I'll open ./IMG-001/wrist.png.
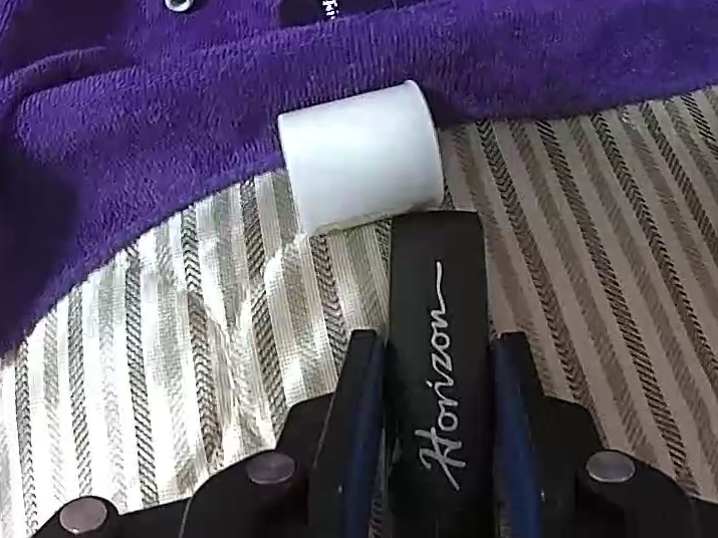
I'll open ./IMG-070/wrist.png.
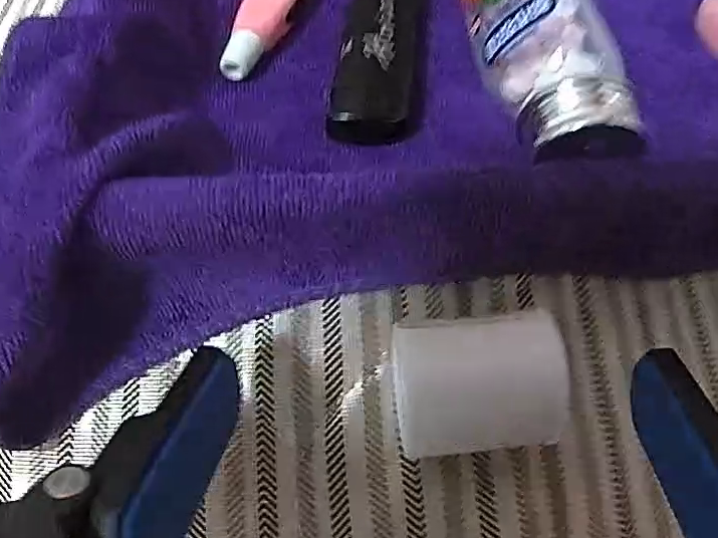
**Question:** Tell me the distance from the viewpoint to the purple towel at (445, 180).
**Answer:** 12.2cm

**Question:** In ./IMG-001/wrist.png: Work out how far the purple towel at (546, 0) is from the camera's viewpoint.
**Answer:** 13.7cm

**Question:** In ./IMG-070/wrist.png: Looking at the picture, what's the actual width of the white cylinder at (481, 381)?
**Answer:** 3.6cm

